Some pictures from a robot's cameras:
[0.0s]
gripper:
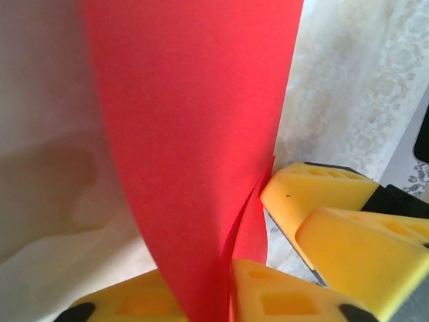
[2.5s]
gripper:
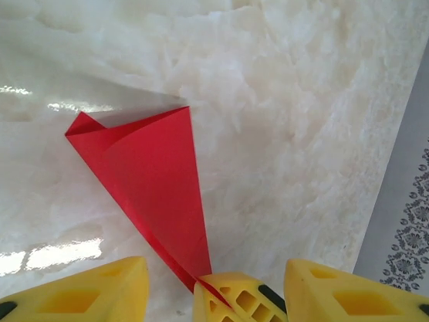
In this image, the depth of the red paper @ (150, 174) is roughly 194 millimetres.
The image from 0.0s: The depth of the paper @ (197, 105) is 81 millimetres.
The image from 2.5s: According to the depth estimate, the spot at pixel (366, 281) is 74 millimetres from the camera.
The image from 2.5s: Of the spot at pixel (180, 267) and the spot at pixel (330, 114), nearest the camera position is the spot at pixel (180, 267).
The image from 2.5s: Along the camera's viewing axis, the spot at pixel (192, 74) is 198 millimetres out.
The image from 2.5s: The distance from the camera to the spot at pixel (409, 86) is 541 millimetres.
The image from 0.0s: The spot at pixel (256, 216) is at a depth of 142 millimetres.
